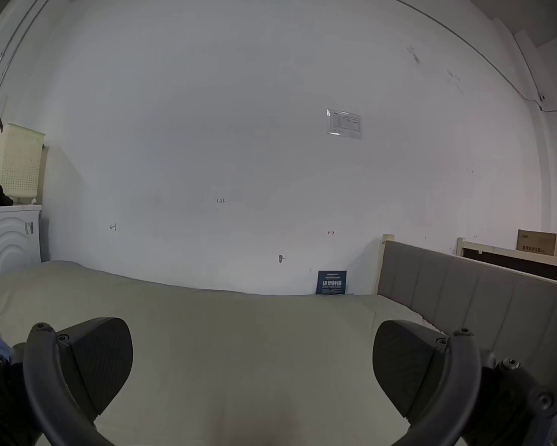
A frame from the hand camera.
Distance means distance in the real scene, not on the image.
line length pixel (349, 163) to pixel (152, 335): 124.2 centimeters
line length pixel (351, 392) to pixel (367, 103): 145.7 centimeters
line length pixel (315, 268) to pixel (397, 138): 99.4 centimeters
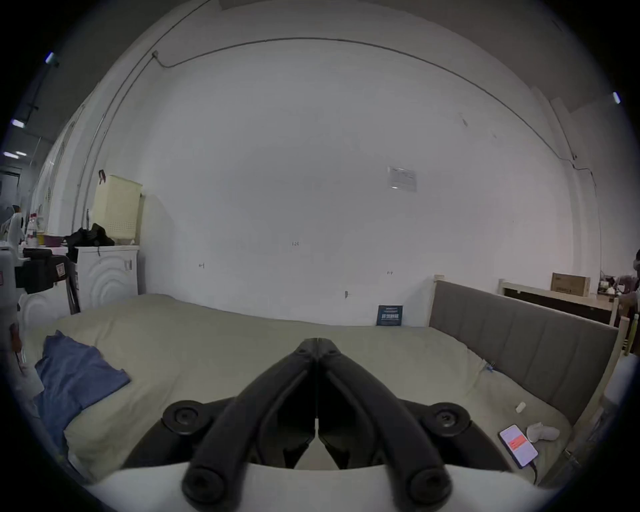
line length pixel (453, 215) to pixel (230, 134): 175.0 centimeters
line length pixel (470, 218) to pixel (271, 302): 161.1 centimeters
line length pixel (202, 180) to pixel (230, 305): 89.3 centimeters
